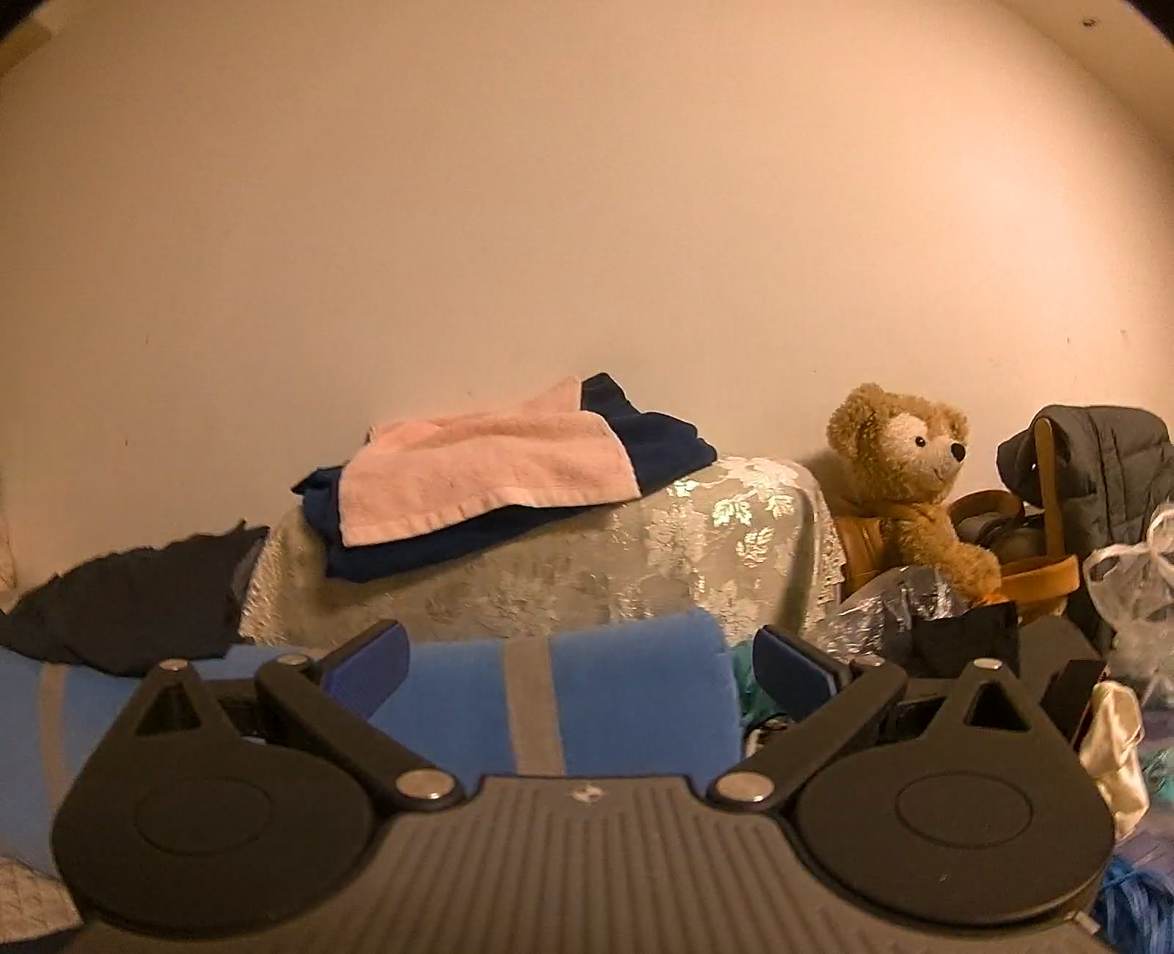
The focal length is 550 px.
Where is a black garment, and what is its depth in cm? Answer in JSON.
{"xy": [133, 602], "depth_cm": 47.3}
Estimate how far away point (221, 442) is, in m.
0.656
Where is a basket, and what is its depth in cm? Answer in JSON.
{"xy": [1043, 573], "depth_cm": 52.1}
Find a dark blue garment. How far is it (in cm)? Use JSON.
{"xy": [661, 440], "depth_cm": 56.8}
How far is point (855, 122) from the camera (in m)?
0.714
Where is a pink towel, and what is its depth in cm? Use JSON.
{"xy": [485, 462], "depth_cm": 52.3}
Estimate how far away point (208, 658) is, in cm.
43.5
